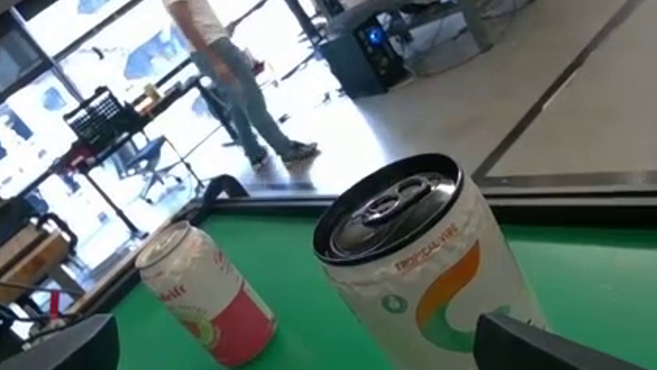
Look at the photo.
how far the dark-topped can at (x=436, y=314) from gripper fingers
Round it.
around 0.07 m
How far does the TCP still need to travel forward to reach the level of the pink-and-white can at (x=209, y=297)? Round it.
around 0.27 m
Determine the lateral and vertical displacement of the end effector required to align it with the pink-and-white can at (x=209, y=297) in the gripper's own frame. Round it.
0.05 m left, 0.11 m down
